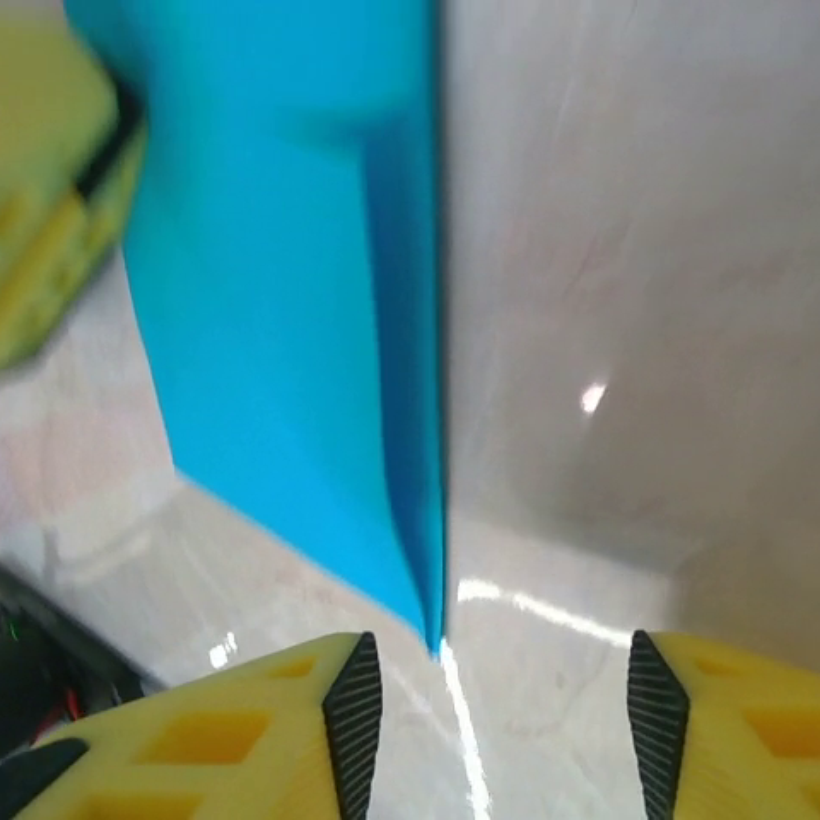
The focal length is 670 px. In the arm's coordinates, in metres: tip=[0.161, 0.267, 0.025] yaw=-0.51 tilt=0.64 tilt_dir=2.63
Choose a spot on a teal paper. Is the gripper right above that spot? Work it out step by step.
Teal paper: at (282, 234)
Spot straight below the gripper: (572, 592)
Gap right in the image ≈ -0.057 m
Gap up in the image ≈ 0.049 m
Image right, in the arm's axes = (cos(yaw), sin(yaw)) = (cos(-0.51), sin(-0.51)) = (0.873, -0.488)
Image up, in the arm's axes = (-sin(yaw), cos(yaw)) = (0.488, 0.873)
Move = gap right * image right + gap up * image up = -0.057 * (0.873, -0.488) + 0.049 * (0.488, 0.873) = (-0.026, 0.071) m
New position = tip + move = (0.161, 0.267) + (-0.026, 0.071) = (0.135, 0.338) m
Distance to move = sqrt((-0.026)^2 + 0.071^2) = 0.076 m
Lined up (within 0.02 m)? 0.076 >= 0.02, so no
